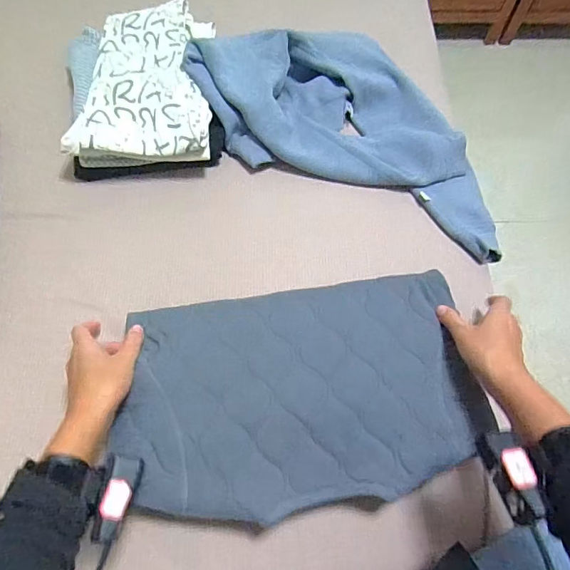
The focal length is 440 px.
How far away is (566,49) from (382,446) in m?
1.70

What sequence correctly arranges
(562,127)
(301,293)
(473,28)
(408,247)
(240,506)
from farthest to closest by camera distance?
(562,127) > (473,28) > (408,247) > (301,293) > (240,506)

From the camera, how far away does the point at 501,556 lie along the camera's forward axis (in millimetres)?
433

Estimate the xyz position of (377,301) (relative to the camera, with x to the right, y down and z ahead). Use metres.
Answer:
(0.112, 0.020, 0.533)

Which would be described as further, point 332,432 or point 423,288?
point 423,288

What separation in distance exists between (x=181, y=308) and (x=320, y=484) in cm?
25.4

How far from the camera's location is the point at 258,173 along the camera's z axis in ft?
2.17

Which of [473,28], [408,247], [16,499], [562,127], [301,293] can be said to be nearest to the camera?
[16,499]

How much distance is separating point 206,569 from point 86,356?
0.831 feet

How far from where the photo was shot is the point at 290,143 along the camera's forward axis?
64.8 cm

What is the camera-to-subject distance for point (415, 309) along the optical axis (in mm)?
534

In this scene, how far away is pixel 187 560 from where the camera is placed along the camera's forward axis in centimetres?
45.6

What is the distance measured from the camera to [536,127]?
172.1cm

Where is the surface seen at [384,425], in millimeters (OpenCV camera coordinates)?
(107, 151, 471)

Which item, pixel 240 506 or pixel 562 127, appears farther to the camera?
pixel 562 127

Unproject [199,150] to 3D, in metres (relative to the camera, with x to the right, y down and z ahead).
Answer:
(-0.119, -0.186, 0.610)

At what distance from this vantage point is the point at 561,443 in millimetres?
362

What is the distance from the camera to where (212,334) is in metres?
0.51

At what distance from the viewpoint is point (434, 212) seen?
0.64 metres

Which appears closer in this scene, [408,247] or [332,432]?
[332,432]

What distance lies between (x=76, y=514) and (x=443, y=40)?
1.76 metres

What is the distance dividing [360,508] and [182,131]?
0.52 metres

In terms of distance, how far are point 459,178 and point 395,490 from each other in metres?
0.46
